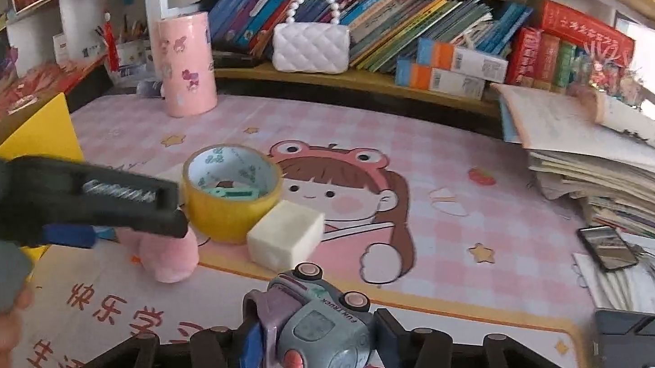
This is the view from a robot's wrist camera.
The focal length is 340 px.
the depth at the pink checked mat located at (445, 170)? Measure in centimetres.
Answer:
Roughly 38.2 centimetres from the viewpoint.
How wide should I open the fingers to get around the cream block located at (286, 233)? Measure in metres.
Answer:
roughly 0.048 metres
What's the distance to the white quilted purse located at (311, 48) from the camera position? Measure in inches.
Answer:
Estimated at 19.4 inches.
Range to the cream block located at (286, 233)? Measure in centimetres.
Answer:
Depth: 25.3 centimetres.
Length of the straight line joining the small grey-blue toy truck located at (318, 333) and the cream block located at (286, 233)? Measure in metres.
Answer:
0.142 metres or so.
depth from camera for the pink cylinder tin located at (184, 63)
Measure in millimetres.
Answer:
It's 430 millimetres away.
